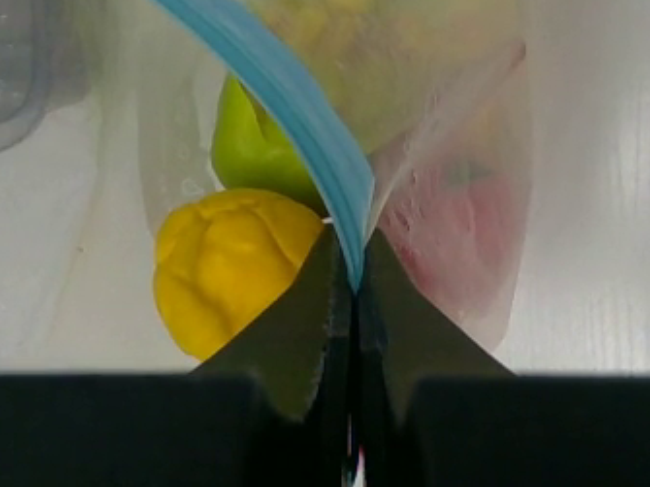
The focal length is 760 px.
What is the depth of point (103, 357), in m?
0.446
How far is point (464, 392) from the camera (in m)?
0.034
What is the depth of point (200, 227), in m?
0.245
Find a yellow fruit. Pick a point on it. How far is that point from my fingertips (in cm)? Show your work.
Where the fingertips would meet: pixel (353, 245), depth ≈ 14.9 cm
Yellow fruit: pixel (231, 249), depth ≈ 23.7 cm
Ahead = object depth - fingertip depth = 23.7 - 14.9 = 8.8 cm
Right of the fingertips ≈ -3.9 cm
Down from the fingertips ≈ 1.3 cm
Total distance = √(ahead² + right² + down²) = √(8.8² + (-3.9)² + 1.3²) = 9.7 cm
